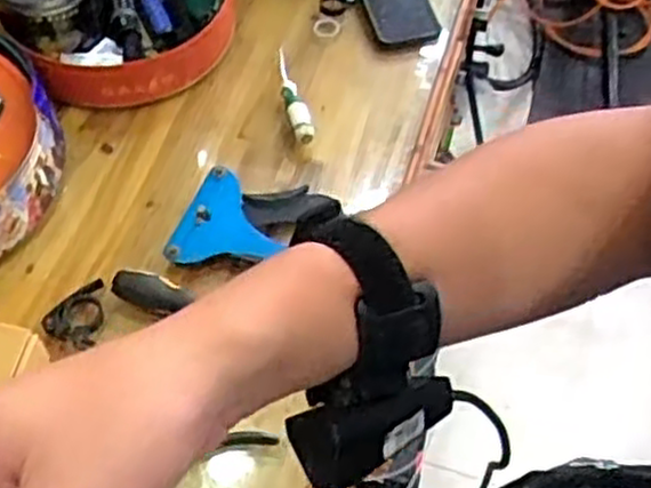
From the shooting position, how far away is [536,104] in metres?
2.24

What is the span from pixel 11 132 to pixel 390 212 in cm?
61.4

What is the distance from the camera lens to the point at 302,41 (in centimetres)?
102.3

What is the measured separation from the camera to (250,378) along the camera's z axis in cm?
29.1

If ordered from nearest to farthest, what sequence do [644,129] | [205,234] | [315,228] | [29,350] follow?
[315,228] < [644,129] < [29,350] < [205,234]

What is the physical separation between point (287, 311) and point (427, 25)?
832mm

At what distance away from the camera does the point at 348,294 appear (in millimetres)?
310

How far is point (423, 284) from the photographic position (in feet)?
1.08

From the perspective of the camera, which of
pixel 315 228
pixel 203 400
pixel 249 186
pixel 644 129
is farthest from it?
pixel 249 186

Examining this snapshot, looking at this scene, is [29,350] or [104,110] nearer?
[29,350]

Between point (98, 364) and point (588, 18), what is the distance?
2.24 m

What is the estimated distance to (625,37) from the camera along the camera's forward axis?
7.716 feet

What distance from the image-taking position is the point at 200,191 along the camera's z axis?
0.84 meters

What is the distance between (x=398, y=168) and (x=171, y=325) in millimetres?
652

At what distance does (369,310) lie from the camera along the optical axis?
1.047 feet

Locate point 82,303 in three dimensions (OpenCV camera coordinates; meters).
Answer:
(-0.228, 0.056, 0.777)

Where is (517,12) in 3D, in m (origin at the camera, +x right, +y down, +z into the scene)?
(0.484, -0.587, 2.139)

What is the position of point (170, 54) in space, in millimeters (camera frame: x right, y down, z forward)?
(-177, -216, 938)

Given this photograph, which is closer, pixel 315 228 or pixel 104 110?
pixel 315 228

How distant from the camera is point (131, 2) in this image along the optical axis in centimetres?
98.2

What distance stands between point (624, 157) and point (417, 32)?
71.0 centimetres

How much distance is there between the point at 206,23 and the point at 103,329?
39.8 centimetres

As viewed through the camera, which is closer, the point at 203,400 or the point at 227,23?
the point at 203,400
